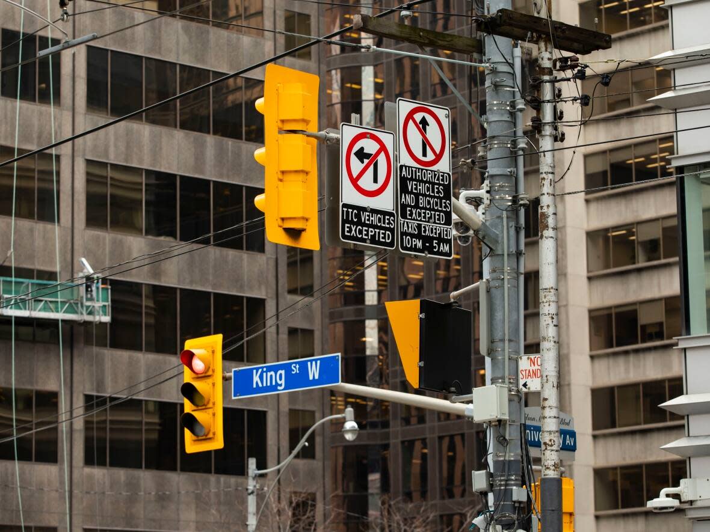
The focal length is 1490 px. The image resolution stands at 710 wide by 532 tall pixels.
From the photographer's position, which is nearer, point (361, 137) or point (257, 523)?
point (361, 137)

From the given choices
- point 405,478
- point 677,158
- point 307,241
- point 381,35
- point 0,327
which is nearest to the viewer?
point 307,241

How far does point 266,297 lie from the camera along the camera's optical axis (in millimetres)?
60562

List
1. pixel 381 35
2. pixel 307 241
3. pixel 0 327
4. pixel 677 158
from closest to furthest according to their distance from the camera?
1. pixel 307 241
2. pixel 381 35
3. pixel 677 158
4. pixel 0 327

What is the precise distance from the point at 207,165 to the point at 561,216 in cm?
1622

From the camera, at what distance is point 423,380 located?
1705 centimetres

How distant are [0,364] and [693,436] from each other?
36.3 metres

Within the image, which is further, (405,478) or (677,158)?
(405,478)

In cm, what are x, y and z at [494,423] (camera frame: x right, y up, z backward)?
(155, -176, -1658)

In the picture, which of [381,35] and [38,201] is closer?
[381,35]

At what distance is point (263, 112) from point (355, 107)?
5671 cm

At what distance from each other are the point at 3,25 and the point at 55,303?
1025 cm

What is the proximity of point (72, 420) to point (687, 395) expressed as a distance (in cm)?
3663

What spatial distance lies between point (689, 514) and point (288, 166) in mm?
9641

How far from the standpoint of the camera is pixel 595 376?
64312 mm

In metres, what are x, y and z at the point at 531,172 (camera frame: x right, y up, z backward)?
(7.83, 4.16, -65.94)

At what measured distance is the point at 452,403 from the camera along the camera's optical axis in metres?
18.1

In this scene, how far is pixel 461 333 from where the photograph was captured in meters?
17.6

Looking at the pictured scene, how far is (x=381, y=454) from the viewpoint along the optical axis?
228ft

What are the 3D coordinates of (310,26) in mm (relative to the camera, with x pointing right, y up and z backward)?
(-1920, 10423, -64562)

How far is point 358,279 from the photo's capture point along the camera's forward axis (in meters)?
70.6

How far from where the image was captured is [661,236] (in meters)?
62.8

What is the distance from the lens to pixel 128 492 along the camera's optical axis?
55.1 meters
